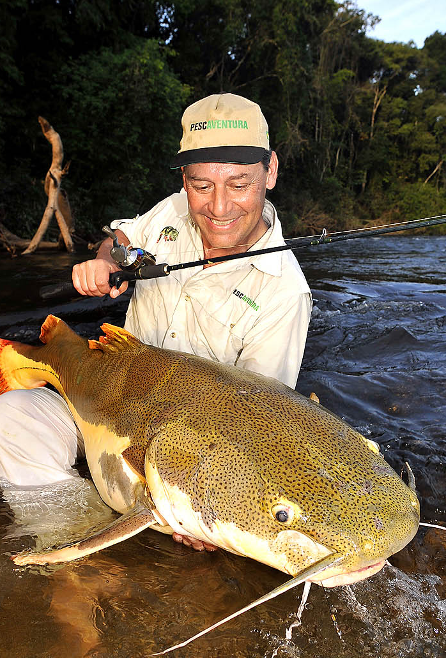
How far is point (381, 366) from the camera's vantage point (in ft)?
16.9

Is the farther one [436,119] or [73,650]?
[436,119]

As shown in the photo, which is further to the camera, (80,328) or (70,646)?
(80,328)

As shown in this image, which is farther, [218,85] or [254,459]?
[218,85]

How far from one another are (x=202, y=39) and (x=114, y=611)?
24237mm

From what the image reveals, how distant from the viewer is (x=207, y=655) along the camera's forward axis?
5.59 feet

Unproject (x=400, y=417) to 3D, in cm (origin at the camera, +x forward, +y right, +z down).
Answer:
(394, 139, 69)

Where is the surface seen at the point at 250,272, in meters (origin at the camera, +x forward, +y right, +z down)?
(2.99, 0.16, -0.34)

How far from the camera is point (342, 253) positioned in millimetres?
15375

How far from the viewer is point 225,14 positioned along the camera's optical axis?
21.7 meters

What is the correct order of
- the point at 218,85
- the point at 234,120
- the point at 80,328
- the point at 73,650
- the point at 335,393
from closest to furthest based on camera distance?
the point at 73,650
the point at 234,120
the point at 335,393
the point at 80,328
the point at 218,85

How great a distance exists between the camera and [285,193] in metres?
28.2

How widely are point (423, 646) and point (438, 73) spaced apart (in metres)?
48.7

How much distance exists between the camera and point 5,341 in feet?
10.9

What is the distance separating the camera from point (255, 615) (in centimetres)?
191

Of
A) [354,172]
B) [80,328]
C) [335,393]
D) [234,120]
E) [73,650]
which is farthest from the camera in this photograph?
[354,172]

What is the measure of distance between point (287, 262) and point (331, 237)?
0.40 meters

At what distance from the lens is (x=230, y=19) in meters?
21.7

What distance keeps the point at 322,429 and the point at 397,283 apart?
8742 mm

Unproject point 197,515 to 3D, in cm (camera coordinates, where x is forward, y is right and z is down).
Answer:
(175, -9, 65)

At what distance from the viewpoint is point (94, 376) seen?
2.61 m

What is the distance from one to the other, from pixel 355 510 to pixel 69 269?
973 centimetres

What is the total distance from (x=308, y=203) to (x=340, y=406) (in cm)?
2628
